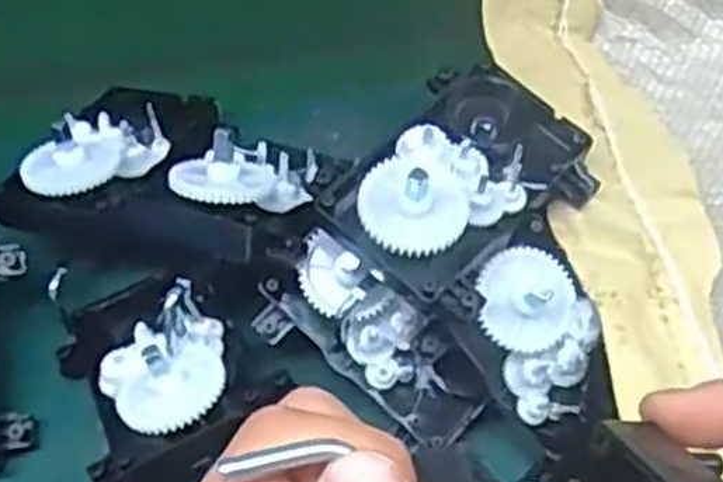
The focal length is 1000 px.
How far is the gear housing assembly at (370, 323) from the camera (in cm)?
40.9
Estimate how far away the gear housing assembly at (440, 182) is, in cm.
39.8
